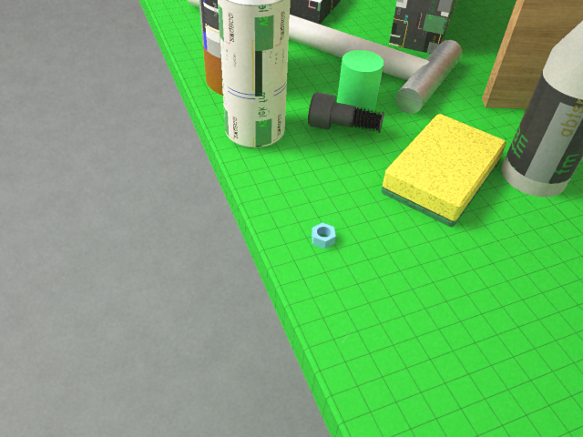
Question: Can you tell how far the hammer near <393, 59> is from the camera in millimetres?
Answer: 539

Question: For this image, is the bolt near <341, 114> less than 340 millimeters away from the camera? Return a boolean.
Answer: False

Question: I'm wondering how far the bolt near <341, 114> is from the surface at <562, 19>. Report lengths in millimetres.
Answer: 202

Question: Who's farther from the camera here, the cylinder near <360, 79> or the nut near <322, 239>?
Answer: cylinder

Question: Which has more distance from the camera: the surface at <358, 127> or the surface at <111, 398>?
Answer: surface at <111, 398>

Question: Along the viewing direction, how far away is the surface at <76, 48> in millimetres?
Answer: 1950

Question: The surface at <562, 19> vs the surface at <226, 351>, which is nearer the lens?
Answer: surface at <562, 19>

